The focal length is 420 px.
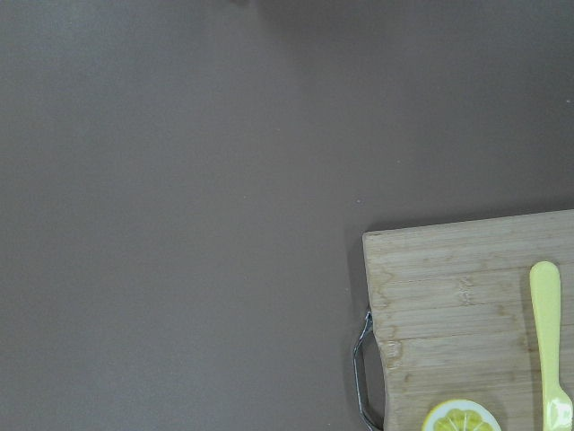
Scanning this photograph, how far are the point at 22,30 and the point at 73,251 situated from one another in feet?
0.634

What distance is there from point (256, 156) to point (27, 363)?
265mm

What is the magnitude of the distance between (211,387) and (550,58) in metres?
0.379

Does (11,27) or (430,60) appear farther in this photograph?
(11,27)

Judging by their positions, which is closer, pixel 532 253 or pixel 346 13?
pixel 532 253

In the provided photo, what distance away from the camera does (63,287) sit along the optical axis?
0.355 m

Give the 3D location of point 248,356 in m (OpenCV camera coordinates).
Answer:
(-0.032, 0.115, 0.345)

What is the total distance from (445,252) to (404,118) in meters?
0.111

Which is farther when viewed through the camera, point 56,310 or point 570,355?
point 56,310

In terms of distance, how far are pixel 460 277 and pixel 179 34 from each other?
0.296 metres

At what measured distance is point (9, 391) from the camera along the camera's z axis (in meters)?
0.360

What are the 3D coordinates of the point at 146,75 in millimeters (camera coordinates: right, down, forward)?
(-117, -118, 346)

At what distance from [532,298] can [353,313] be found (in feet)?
0.435

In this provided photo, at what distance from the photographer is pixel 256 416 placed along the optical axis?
1.134 ft

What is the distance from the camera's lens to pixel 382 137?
0.335 metres

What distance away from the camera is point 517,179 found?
1.077ft

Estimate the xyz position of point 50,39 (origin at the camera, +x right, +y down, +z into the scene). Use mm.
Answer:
(-200, -150, 351)

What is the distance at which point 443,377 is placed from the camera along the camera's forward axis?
0.316 meters

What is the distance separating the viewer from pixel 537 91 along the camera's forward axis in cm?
32.6

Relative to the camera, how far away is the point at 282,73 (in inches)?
13.35

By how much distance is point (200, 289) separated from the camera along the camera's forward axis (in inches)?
13.66
